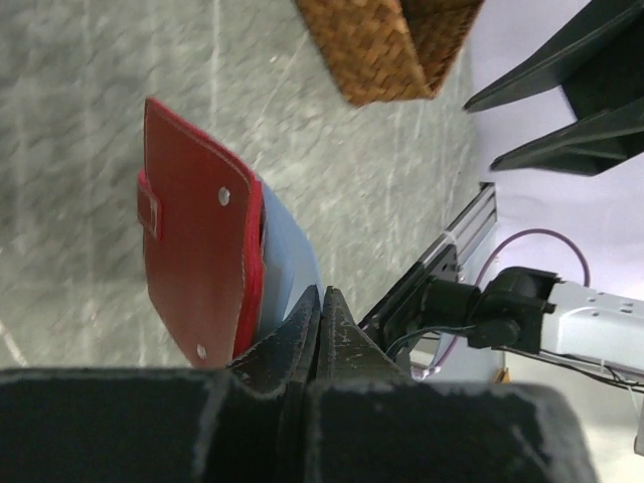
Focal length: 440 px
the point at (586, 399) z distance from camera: 38.7 inches
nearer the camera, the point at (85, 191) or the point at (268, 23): the point at (85, 191)
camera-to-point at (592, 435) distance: 40.7 inches
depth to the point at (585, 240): 25.7 inches
